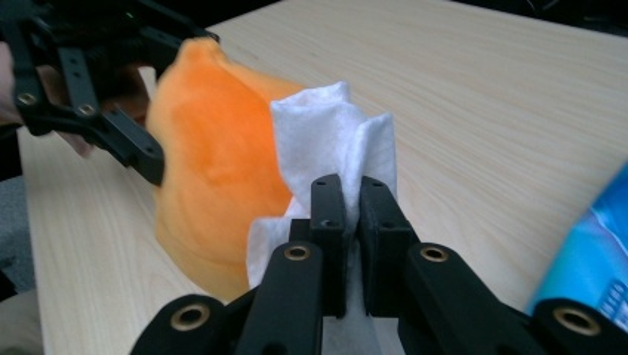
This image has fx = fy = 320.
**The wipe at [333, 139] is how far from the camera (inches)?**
about 4.0 inches

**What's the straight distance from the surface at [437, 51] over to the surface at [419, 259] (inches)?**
about 15.4 inches

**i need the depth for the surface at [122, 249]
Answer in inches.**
about 9.3 inches

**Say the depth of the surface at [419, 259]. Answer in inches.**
about 2.6 inches

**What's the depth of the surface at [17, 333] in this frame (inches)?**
about 11.1 inches

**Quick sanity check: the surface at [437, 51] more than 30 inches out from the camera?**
no

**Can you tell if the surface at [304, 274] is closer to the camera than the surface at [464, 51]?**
yes

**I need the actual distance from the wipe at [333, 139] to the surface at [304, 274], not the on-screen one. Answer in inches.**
about 2.0 inches

